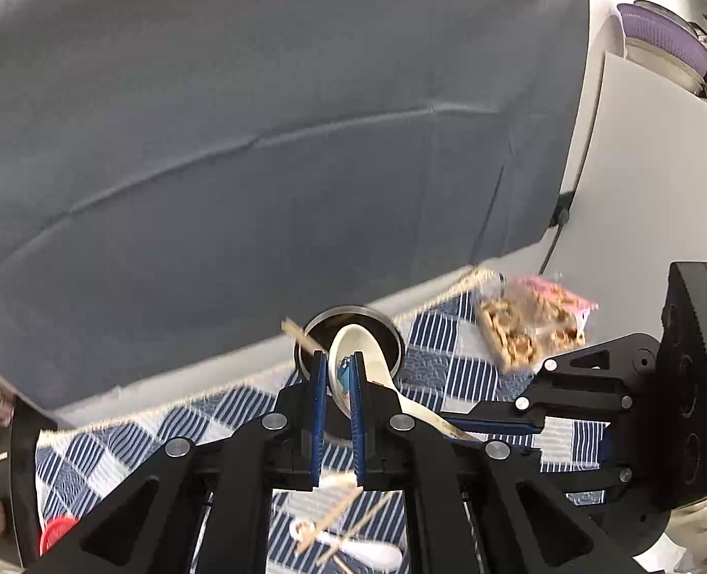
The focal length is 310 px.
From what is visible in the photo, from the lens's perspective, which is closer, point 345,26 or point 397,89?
point 345,26

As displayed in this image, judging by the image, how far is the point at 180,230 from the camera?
0.953ft

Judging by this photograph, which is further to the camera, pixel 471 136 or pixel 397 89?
pixel 471 136

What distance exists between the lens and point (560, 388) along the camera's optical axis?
0.135 m

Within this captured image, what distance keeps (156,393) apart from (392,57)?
57.4cm

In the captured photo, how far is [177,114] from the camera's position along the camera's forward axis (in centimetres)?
21.5

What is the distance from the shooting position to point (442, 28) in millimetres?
247

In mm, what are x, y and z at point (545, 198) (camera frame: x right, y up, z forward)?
(398, 181, 537)

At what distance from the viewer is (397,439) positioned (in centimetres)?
7.3

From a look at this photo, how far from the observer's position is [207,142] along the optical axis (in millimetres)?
245

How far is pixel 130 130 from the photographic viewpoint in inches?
7.90

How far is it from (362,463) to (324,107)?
0.986 feet

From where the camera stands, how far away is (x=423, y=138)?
0.339 meters

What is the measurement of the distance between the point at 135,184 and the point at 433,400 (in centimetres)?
44.4

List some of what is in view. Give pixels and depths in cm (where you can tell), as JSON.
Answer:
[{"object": "small white spoon", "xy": [363, 553]}, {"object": "snack bag", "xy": [530, 320], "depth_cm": 45.1}]

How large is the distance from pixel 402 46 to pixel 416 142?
0.391 ft

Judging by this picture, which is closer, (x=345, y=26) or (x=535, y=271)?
(x=345, y=26)

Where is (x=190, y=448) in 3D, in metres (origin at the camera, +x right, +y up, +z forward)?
(-0.040, -0.041, 0.063)
